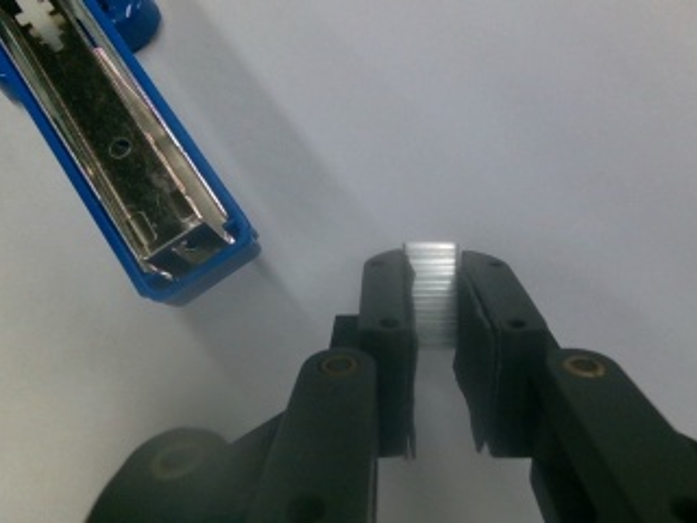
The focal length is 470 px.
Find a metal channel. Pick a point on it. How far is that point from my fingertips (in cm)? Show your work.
Where the fingertips would meet: at (426, 297), depth ≈ 11.2 cm
Metal channel: at (164, 208), depth ≈ 9.1 cm
Ahead = object depth − fingertip depth = 9.1 − 11.2 = -2.1 cm
Right of the fingertips ≈ -5.2 cm
Down from the fingertips ≈ -1.9 cm
Straight-line distance = √(ahead² + right² + down²) = √((-2.1)² + (-5.2)² + (-1.9)²) = 5.9 cm
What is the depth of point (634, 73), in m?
0.142
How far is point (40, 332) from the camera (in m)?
0.124
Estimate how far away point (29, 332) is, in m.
0.124
